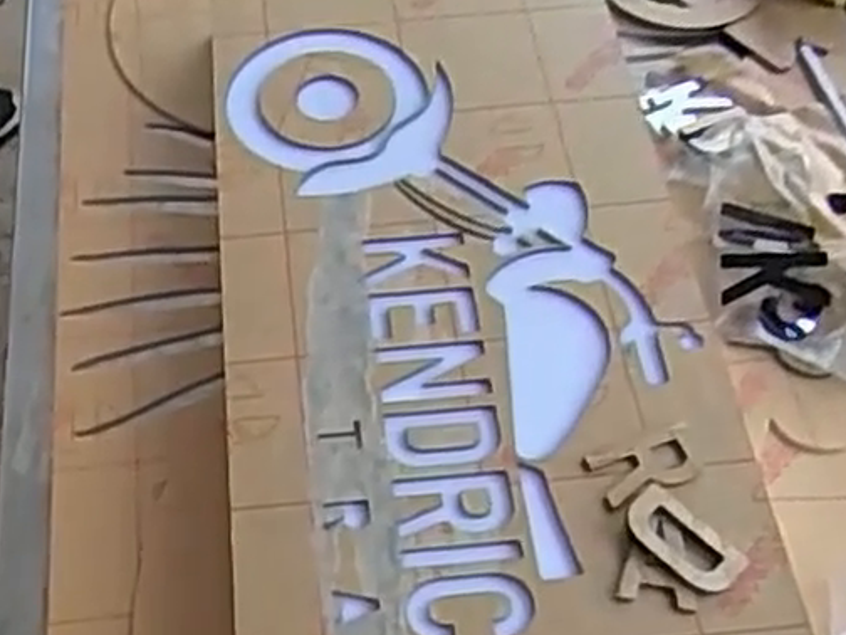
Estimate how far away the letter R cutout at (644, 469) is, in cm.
67.7
